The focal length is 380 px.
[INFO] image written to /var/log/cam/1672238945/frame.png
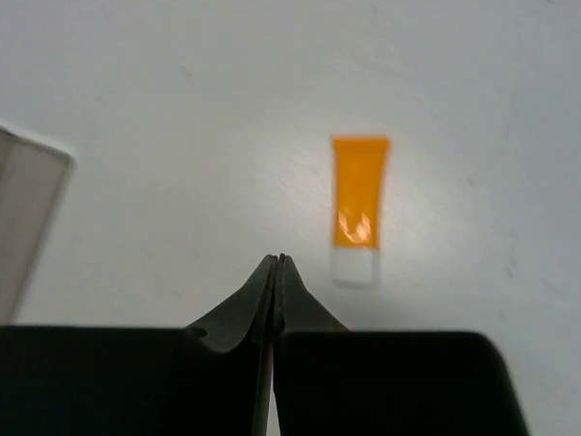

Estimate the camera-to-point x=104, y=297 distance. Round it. 34cm
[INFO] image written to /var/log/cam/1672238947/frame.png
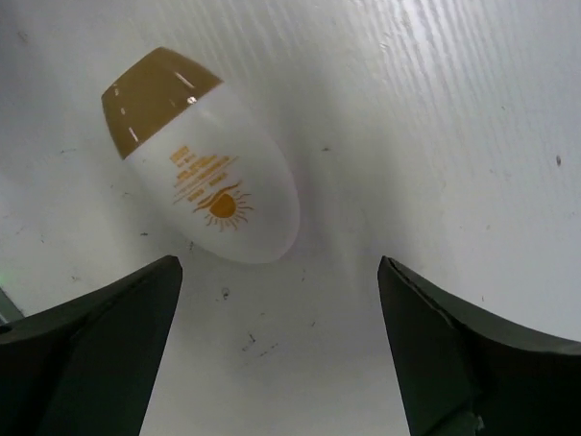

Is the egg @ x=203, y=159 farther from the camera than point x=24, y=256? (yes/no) no
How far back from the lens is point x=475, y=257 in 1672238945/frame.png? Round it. 28cm
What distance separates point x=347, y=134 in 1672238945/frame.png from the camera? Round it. 31cm
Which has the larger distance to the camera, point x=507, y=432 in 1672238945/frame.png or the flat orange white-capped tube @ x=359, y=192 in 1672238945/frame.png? the flat orange white-capped tube @ x=359, y=192 in 1672238945/frame.png
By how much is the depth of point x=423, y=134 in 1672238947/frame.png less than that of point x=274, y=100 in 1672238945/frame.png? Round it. 16cm
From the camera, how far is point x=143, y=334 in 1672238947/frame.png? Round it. 11cm
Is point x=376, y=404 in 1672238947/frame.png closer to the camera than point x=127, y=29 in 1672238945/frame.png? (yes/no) yes
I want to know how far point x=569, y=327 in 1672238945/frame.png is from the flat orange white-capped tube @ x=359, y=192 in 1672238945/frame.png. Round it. 18cm
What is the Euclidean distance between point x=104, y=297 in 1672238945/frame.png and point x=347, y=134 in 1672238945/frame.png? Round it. 26cm
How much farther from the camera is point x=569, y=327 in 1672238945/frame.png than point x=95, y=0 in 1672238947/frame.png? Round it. 11cm
